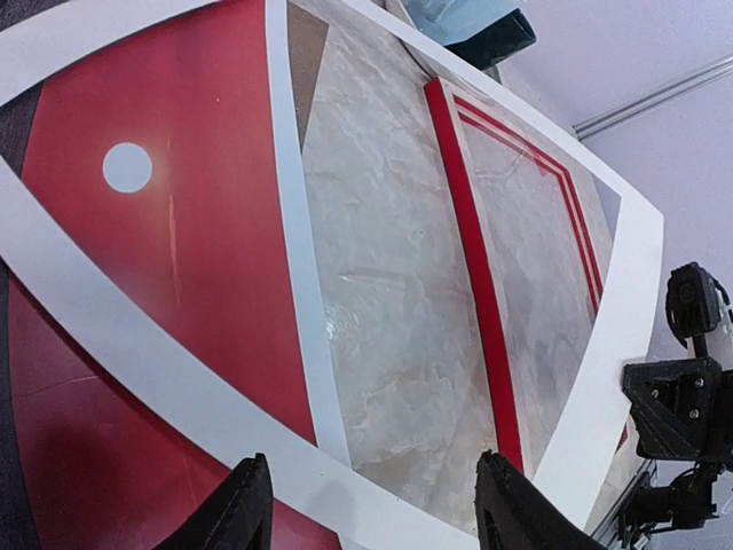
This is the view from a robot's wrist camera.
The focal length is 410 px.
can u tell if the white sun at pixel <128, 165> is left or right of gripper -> Left.
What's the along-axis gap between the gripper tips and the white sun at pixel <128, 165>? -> About 103 mm.
